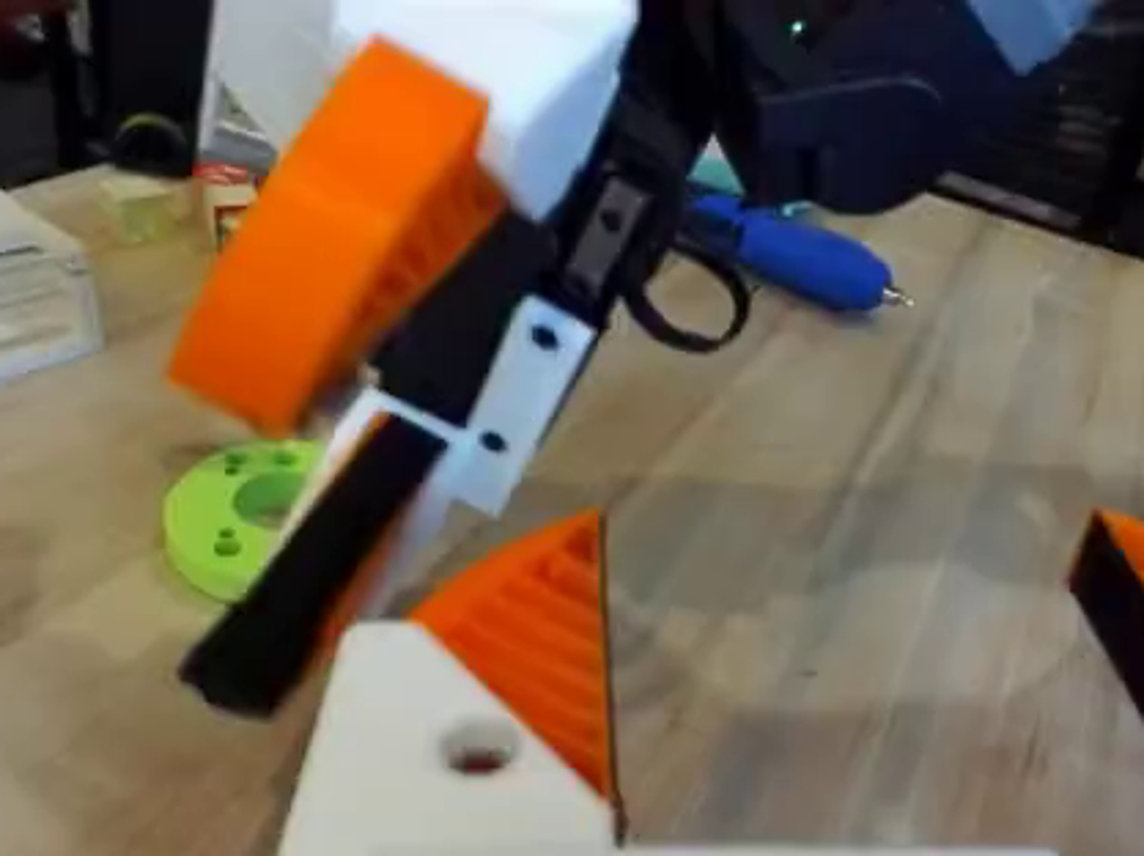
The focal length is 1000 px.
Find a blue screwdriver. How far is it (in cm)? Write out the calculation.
Location: (799, 253)
Edge pixels: (776, 285), (804, 220)
Size in pixels = sqrt((804 - 776)^2 + (285 - 220)^2) = 71 px
Actual size ≈ 4.7 cm
Depth = focal length * actual size / size in pixels = 1000 * 4.7 / 71 = 66.2 cm
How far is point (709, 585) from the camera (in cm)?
43.3
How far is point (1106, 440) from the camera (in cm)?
59.8
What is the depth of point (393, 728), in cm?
14.8
